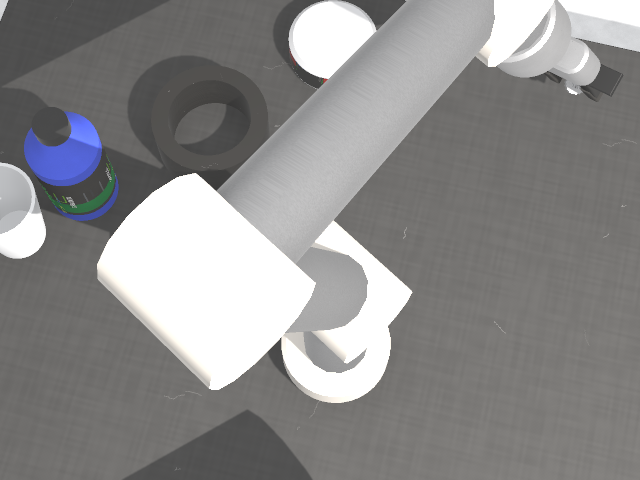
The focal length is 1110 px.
The bottle measures 0.062 m across.
The depth of the bottle is 0.934 m.
The roll of tape sits 1.052 m from the camera.
